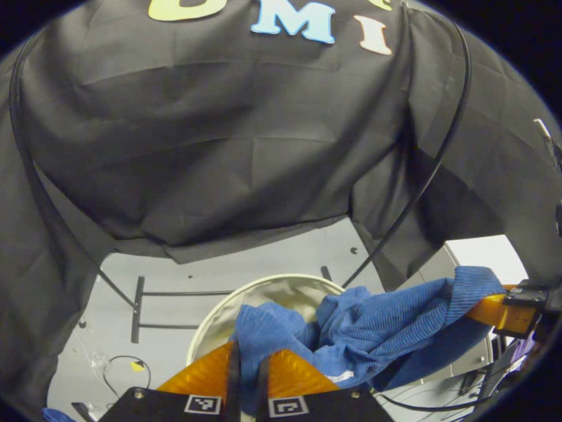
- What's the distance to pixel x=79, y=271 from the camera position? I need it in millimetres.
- 607 mm.
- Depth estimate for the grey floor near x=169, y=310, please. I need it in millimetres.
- 697 mm.
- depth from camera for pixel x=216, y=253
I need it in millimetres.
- 919 mm.
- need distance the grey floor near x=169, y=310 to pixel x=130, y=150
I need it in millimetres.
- 692 mm.
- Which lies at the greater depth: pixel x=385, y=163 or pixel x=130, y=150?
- Pixel x=385, y=163.
